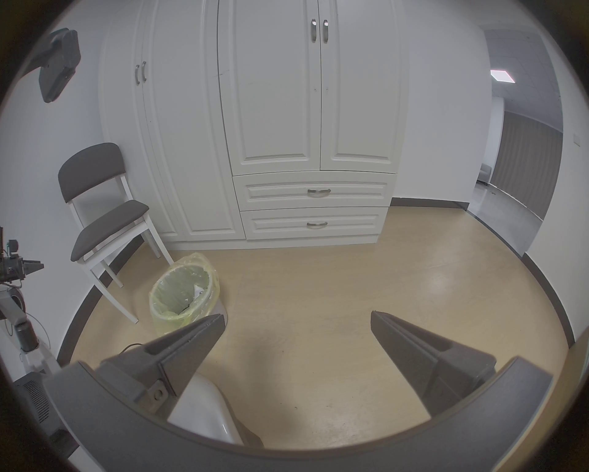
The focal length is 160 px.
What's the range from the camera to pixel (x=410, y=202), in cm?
About 134.7 centimetres
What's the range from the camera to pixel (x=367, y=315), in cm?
About 57.9 centimetres
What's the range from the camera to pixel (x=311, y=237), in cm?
About 90.2 centimetres
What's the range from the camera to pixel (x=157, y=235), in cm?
About 56.8 centimetres
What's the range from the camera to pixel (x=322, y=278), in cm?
About 74.9 centimetres
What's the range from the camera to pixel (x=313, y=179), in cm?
About 69.3 centimetres
